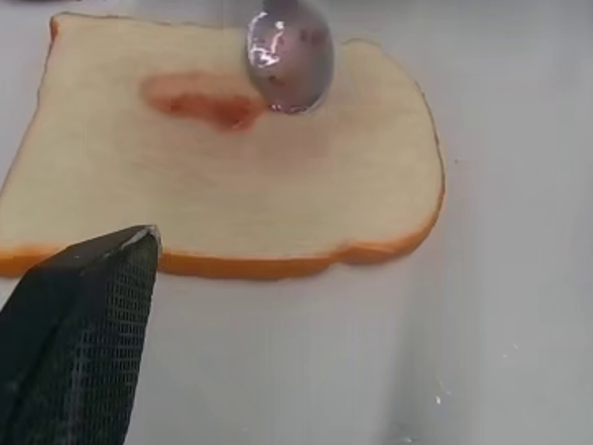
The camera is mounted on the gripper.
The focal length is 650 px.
Input: Which has the larger depth value, the surface at (x=437, y=219) or the surface at (x=496, y=53)?
Output: surface at (x=496, y=53)
Input: Could you estimate how far the surface at (x=560, y=367) is from the camera, in metres? Just the number.
Output: 0.182
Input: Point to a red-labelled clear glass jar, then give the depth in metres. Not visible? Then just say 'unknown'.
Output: unknown
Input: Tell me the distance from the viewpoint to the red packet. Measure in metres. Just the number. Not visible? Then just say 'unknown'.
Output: unknown
Input: Tell me how far it is between the surface at (x=219, y=158) and the shiny silver metal spoon at (x=281, y=36). Measure in metres. Just the number. Not visible? Then just say 'unknown'.
Output: 0.044
